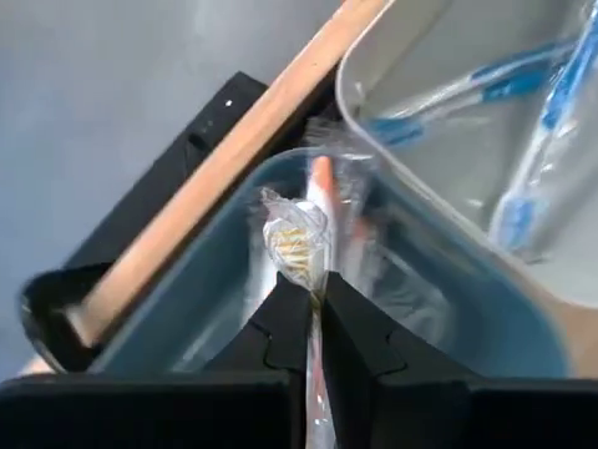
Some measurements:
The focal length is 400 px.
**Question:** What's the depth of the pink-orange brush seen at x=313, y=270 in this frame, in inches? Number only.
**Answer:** 4.1

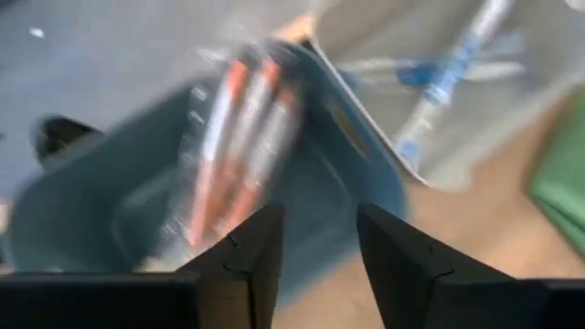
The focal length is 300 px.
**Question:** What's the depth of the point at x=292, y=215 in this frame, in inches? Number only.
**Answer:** 9.5

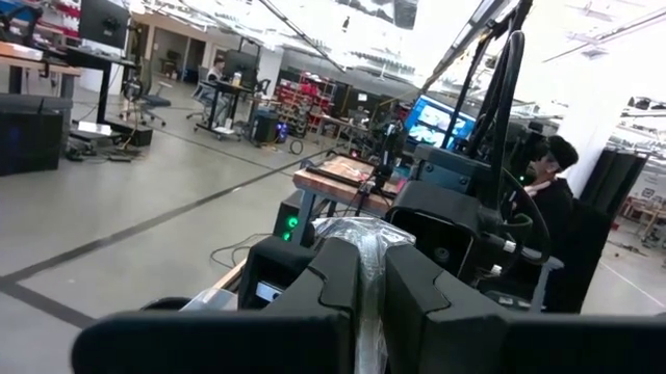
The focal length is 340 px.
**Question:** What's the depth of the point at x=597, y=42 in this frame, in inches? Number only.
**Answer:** 163.2

